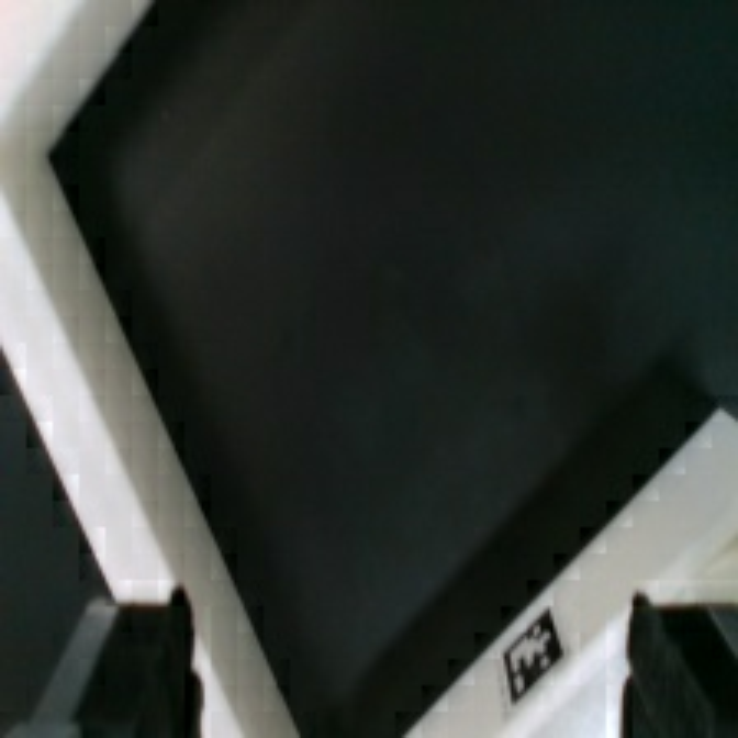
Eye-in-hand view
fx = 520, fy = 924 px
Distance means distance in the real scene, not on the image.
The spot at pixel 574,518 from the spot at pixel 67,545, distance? 20.0 cm
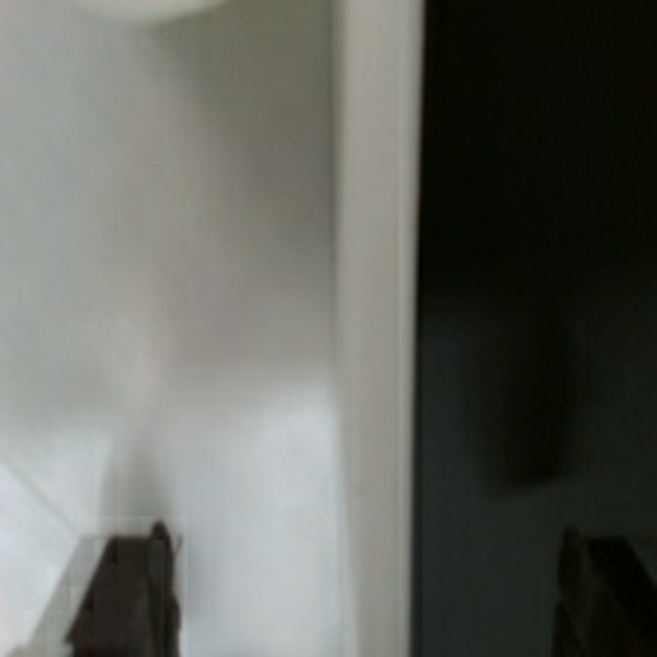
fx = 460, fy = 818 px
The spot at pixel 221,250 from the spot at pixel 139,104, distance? 1.7 cm
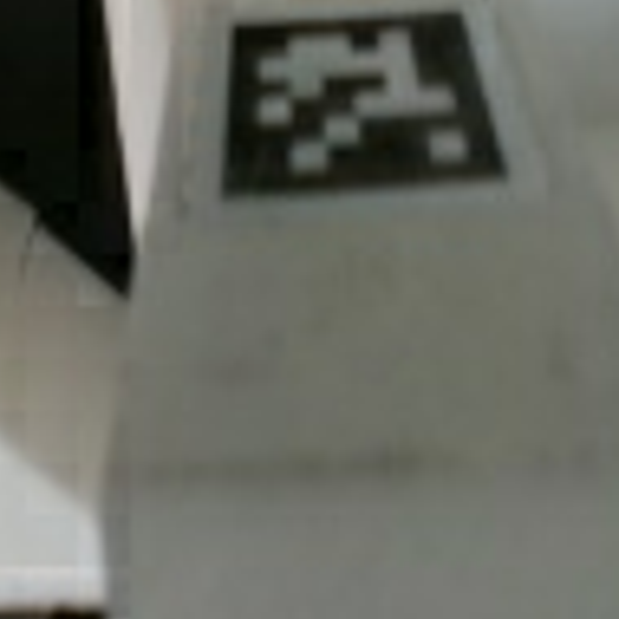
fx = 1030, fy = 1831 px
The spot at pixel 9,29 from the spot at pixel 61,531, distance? 4.2 cm
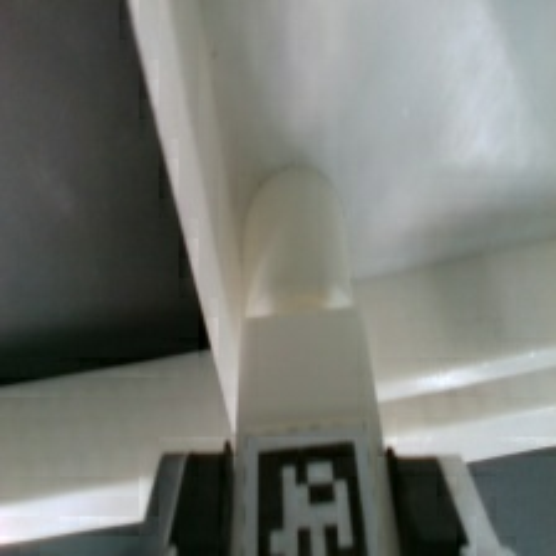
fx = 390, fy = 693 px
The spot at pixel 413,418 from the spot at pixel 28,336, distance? 14.3 cm
